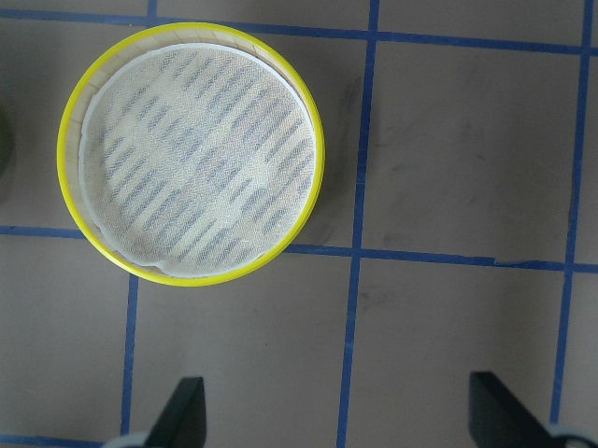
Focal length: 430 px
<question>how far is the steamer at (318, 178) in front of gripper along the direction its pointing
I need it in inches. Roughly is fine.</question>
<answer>9 in forward.</answer>
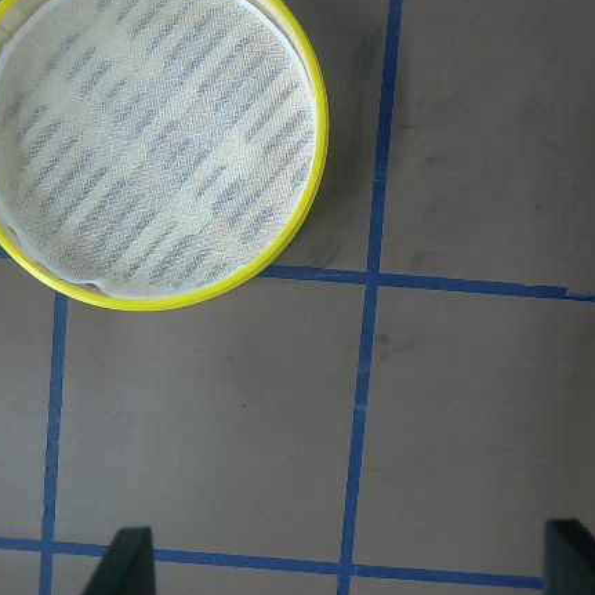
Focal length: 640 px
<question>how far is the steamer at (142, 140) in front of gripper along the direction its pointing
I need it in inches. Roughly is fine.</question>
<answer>10 in forward.</answer>
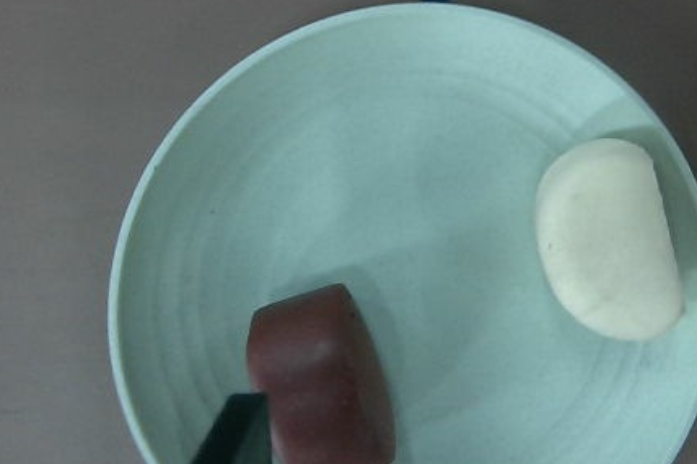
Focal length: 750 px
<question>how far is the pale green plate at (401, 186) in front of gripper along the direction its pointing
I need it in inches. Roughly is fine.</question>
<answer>4 in forward.</answer>
